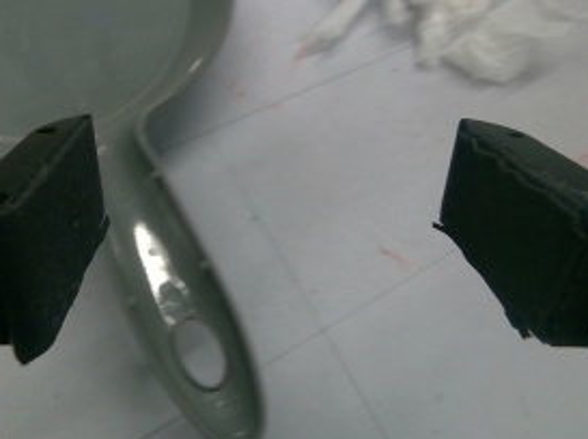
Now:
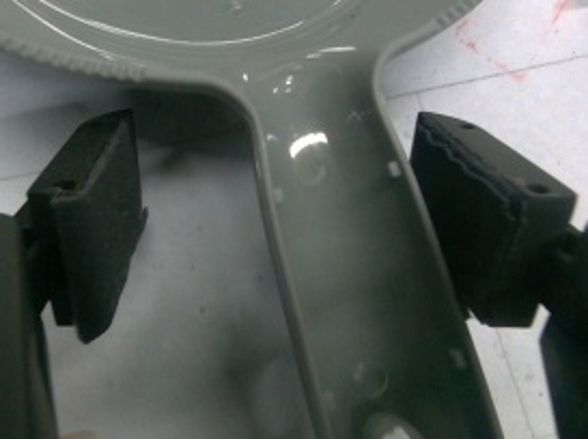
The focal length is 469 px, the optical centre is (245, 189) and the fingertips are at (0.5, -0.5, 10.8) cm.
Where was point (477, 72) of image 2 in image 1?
[247, 110]
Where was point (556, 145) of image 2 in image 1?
[307, 143]
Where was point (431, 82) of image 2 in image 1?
[216, 124]
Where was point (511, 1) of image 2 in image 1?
[263, 62]
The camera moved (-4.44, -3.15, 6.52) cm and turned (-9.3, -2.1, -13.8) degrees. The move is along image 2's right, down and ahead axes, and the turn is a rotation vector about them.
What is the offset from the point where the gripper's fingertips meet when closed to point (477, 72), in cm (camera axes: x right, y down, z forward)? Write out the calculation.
Same point in image 1: (247, 110)
Lens distortion: small
Without the rotation = (247, 110) rotated by (9.3, 2.1, 13.8) degrees = (294, 34)
Shift in x = 294 - 477 = -183 px
Pixels from centre = 294 - 245 = 49 px
Depth = (focal length * move right - pixels from centre * move ahead) / shift = (469 * (-4.44) - 49 * 6.52) / (-183) = (-2082.36 - 319.48) / (-183) = -2401.84 / (-183) = 13.1 cm
Right of the camera = (x - centre x) * depth / focal length = (477 - 245) * 13.1 / 469 = 6.5 cm
Down from the camera = (y - centre y) * depth / focal length = (72 - 189) * 13.1 / 469 = -3.3 cm
From the fingertips = (right, down, depth) - fingertips = (6.5, -3.3, 13.1) - (0.5, -0.5, 10.8) = (6.0, -2.8, 2.3) cm
Between the fingers? no
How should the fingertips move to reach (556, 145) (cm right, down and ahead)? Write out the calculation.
Same point in image 1: (307, 143)
Lens distortion: small
Without the rotation = (307, 143) rotated by (9.3, 2.1, 13.8) degrees = (345, 83)
Shift in x = 345 - 556 = -211 px
Pixels from centre = 345 - 245 = 100 px
Depth = (focal length * move right - pixels from centre * move ahead) / shift = (469 * (-4.44) - 100 * 6.52) / (-211) = (-2082.36 - 652) / (-211) = -2734.36 / (-211) = 13.0 cm
Right of the camera = (x - centre x) * depth / focal length = (556 - 245) * 13.0 / 469 = 8.6 cm
Down from the camera = (y - centre y) * depth / focal length = (145 - 189) * 13.0 / 469 = -1.2 cm
From the fingertips = (right, down, depth) - fingertips = (8.6, -1.2, 13.0) - (0.5, -0.5, 10.8) = (8.1, -0.7, 2.2) cm
Between the fingers? no
